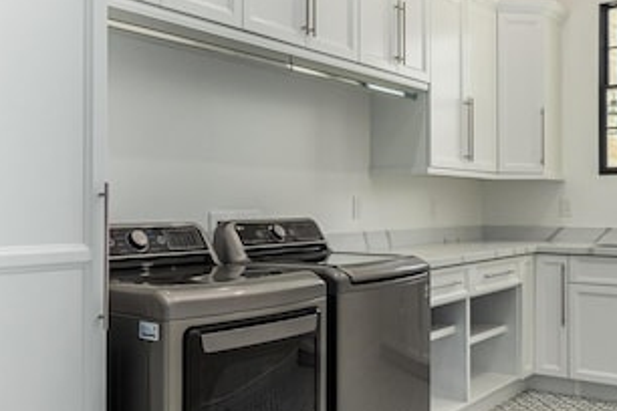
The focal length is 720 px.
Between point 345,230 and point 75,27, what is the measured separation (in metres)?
2.20

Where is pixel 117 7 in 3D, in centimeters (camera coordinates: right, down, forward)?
(-57, -60, 216)

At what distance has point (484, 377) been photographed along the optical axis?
412 cm

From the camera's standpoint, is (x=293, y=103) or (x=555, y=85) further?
(x=555, y=85)

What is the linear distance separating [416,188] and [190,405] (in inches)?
108

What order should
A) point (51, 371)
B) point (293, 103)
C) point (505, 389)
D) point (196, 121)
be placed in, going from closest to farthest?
point (51, 371) < point (196, 121) < point (293, 103) < point (505, 389)

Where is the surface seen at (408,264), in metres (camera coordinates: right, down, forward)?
(0.38, 0.23, 2.75)

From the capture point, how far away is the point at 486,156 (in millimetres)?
4310

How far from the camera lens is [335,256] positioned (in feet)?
9.66

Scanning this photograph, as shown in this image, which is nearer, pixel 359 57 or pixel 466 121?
pixel 359 57

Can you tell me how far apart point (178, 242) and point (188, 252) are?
0.05 meters

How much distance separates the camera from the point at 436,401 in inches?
141

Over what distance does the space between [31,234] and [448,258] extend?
226 cm

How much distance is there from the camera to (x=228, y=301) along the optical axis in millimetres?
1933

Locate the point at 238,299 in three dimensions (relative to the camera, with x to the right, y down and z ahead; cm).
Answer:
(-19, 25, 196)

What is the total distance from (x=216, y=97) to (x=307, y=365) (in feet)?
4.15

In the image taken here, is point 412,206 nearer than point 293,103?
No

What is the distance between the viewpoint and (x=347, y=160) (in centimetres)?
378

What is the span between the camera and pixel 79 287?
1759mm

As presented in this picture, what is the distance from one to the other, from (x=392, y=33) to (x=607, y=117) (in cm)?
197

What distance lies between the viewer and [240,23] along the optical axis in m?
2.59

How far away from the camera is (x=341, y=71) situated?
10.6ft

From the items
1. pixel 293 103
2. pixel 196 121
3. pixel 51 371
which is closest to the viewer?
pixel 51 371
